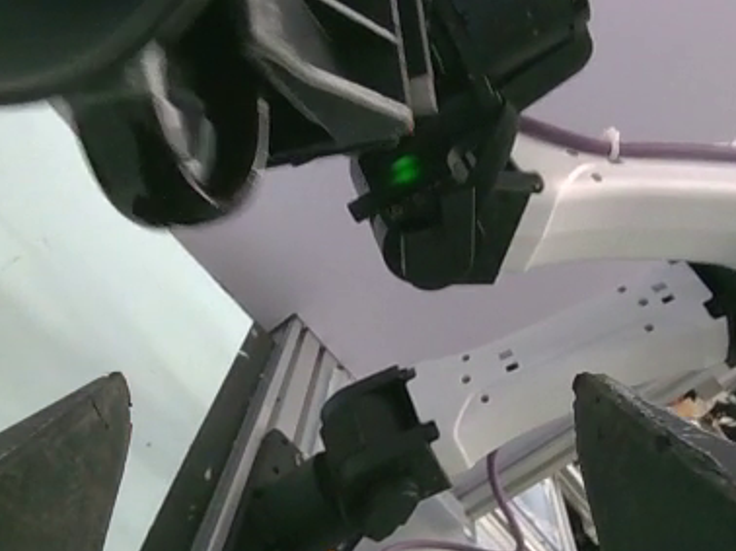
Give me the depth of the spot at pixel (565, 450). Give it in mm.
Roughly 807 mm.

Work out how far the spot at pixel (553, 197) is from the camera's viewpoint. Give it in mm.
Roughly 357 mm.

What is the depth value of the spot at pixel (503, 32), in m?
Roughly 0.296 m.

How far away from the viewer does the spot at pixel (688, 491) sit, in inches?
Roughly 3.8 in.

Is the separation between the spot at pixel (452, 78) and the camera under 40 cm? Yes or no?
Yes.

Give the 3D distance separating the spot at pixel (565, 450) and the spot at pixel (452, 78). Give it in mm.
Roughly 591 mm.

